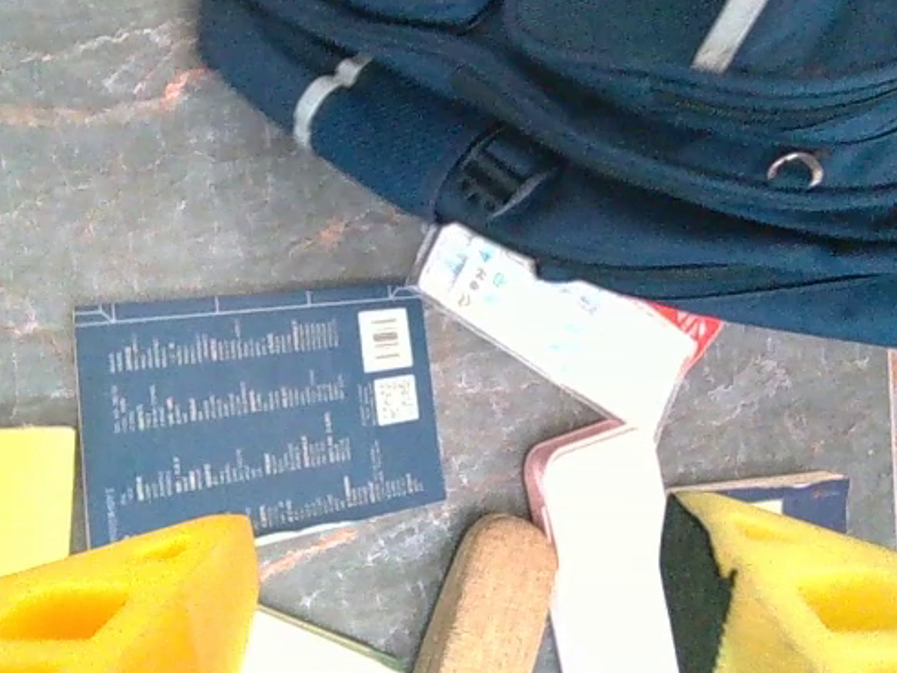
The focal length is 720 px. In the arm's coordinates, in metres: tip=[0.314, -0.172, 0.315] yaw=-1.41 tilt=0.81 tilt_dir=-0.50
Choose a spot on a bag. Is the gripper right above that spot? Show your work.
Bag: pixel (694, 66)
Spot straight below the gripper: (135, 425)
Error right in the picture ~ 0.110 m
Error up in the picture ~ 0.107 m
Picture right, in the arm's axes = (cos(yaw), sin(yaw)) = (cos(-1.41), sin(-1.41)) = (0.160, -0.987)
Picture up, in the arm's axes = (-sin(yaw), cos(yaw)) = (0.987, 0.160)
Move = error right * picture right + error up * picture up = 0.110 * (0.160, -0.987) + 0.107 * (0.987, 0.160) = (0.123, -0.091) m
New position = tip + move = (0.314, -0.172) + (0.123, -0.091) = (0.437, -0.263) m
Distance to move = sqrt(0.123**2 + (-0.091)**2) = 0.153 m
Lined up (within 0.02 m)? 0.153 >= 0.02, so no
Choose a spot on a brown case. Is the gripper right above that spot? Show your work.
Brown case: pixel (493, 613)
Spot straight below the gripper: (135, 425)
Error right in the picture ~ 0.185 m
Error up in the picture ~ -0.109 m
Picture right, in the arm's axes = (cos(yaw), sin(yaw)) = (cos(-1.41), sin(-1.41)) = (0.160, -0.987)
Picture up, in the arm's axes = (-sin(yaw), cos(yaw)) = (0.987, 0.160)
Move = error right * picture right + error up * picture up = 0.185 * (0.160, -0.987) + (-0.109) * (0.987, 0.160) = (-0.078, -0.200) m
New position = tip + move = (0.314, -0.172) + (-0.078, -0.200) = (0.236, -0.372) m
Distance to move = sqrt((-0.078)**2 + (-0.200)**2) = 0.215 m
Lined up (within 0.02 m)? 0.215 >= 0.02, so no
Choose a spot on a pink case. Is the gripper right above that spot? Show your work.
Pink case: pixel (610, 557)
Spot straight below the gripper: (135, 425)
Error right in the picture ~ 0.274 m
Error up in the picture ~ -0.092 m
Picture right, in the arm's axes = (cos(yaw), sin(yaw)) = (cos(-1.41), sin(-1.41)) = (0.160, -0.987)
Picture up, in the arm's axes = (-sin(yaw), cos(yaw)) = (0.987, 0.160)
Move = error right * picture right + error up * picture up = 0.274 * (0.160, -0.987) + (-0.092) * (0.987, 0.160) = (-0.047, -0.285) m
New position = tip + move = (0.314, -0.172) + (-0.047, -0.285) = (0.267, -0.457) m
Distance to move = sqrt((-0.047)**2 + (-0.285)**2) = 0.289 m
Lined up (within 0.02 m)? 0.289 >= 0.02, so no
